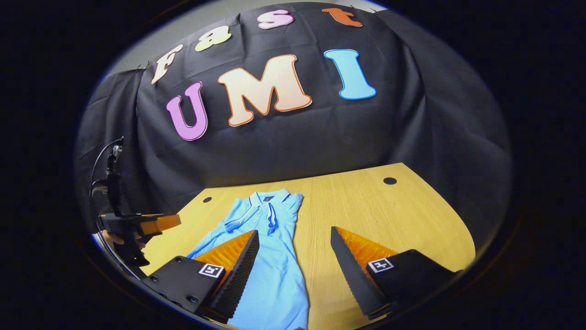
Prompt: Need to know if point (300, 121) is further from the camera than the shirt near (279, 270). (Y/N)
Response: Y.

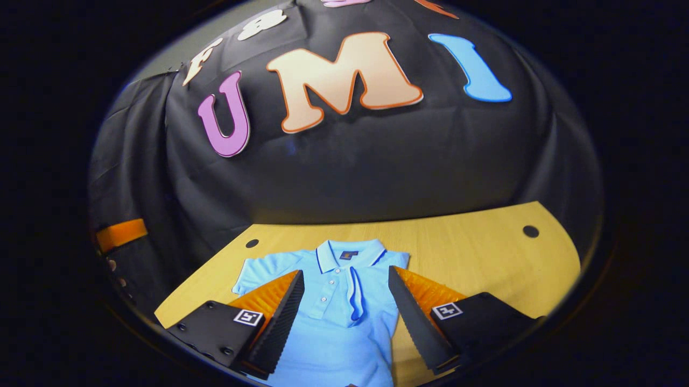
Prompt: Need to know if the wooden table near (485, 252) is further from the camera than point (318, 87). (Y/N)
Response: N.

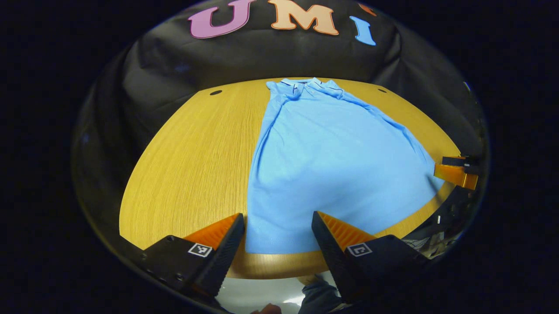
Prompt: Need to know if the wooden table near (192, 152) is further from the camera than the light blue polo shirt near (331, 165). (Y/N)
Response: Y.

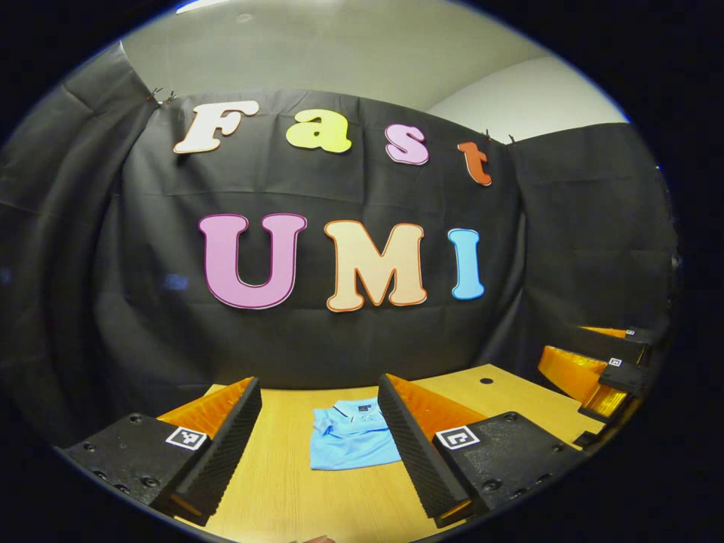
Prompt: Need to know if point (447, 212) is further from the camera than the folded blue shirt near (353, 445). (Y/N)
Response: Y.

